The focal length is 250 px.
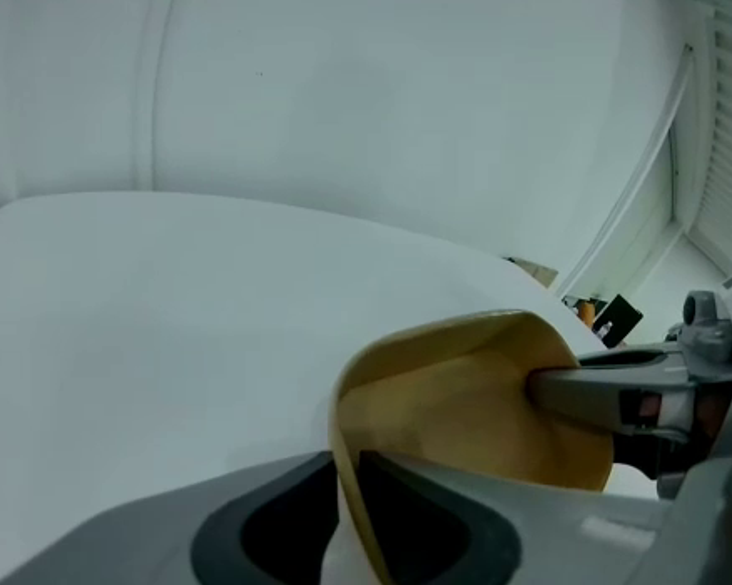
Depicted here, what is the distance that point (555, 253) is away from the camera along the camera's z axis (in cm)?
105.0

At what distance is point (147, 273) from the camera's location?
18.6 centimetres

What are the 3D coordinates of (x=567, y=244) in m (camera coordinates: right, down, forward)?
(0.965, -0.252, 1.060)

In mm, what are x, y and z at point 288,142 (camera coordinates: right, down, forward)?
(-132, -271, 412)

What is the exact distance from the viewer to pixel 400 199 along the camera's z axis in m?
0.573

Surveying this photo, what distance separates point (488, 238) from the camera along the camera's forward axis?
778 mm

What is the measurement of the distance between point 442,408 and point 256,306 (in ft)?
0.541

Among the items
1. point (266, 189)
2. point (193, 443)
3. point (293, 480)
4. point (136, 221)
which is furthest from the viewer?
point (266, 189)

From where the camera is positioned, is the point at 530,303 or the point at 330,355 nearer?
the point at 330,355

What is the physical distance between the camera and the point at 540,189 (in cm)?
74.4

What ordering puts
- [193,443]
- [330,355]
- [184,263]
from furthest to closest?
[184,263] > [330,355] > [193,443]

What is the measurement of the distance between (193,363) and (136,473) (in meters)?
0.077

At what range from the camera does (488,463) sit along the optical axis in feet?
0.413

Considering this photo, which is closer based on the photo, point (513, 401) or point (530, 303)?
point (513, 401)

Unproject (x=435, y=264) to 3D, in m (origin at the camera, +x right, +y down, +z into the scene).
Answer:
(0.115, -0.047, 0.417)

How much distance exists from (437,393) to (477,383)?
0.031 m

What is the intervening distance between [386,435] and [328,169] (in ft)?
1.573

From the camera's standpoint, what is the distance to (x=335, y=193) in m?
0.504

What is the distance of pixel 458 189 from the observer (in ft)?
2.034

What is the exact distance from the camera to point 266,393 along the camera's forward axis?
0.475 ft

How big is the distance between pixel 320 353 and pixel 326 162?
405 millimetres

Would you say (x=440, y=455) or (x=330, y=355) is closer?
(x=440, y=455)

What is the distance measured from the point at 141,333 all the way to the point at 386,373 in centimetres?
17.4
